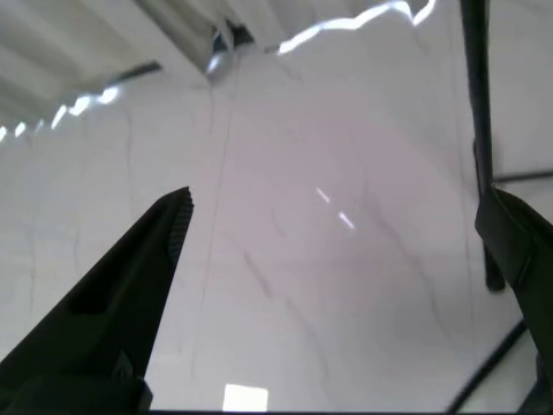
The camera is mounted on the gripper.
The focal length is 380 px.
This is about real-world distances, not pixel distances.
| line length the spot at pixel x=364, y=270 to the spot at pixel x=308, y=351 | 0.27 m |
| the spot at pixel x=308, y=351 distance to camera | 1.02 m |
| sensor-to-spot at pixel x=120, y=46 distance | 1.55 m |
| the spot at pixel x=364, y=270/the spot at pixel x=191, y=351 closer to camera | the spot at pixel x=364, y=270 |
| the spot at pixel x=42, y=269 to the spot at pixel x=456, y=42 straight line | 1.80 m |
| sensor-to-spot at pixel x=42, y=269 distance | 1.66 m |
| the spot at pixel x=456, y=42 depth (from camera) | 1.09 m |
